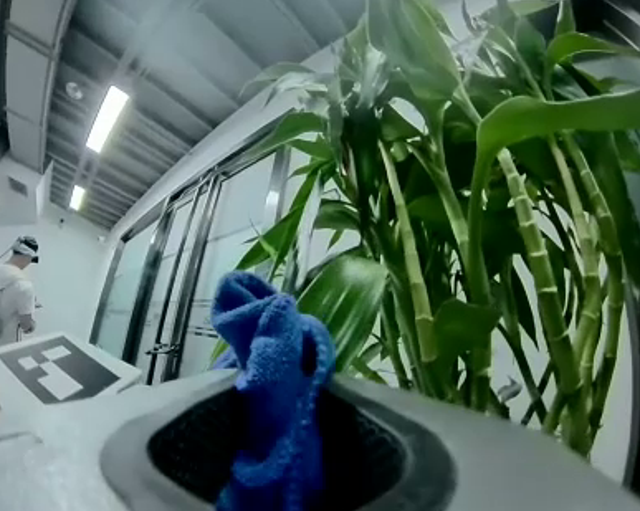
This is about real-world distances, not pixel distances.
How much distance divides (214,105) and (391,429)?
2.79 m

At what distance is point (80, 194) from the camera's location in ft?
10.38

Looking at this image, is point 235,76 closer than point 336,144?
No

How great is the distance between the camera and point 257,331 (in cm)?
8.9

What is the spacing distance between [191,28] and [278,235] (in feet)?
7.43

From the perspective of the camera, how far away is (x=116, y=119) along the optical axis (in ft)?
6.00

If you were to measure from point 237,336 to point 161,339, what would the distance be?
5.891 ft

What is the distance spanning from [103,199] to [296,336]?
17.731ft

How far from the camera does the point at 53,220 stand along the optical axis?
313.3 centimetres

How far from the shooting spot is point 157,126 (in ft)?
7.34

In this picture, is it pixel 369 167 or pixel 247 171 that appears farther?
pixel 247 171

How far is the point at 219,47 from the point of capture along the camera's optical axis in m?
1.58

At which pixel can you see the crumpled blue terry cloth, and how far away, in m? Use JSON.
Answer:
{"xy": [268, 389], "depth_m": 0.080}

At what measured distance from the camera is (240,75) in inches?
72.55

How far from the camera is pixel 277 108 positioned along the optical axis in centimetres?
162.6

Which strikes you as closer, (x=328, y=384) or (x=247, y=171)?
(x=328, y=384)

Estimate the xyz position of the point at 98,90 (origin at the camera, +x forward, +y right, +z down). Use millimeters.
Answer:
(1713, -2275, -1769)

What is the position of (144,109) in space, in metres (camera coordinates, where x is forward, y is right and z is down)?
(2.069, -1.858, -1.598)
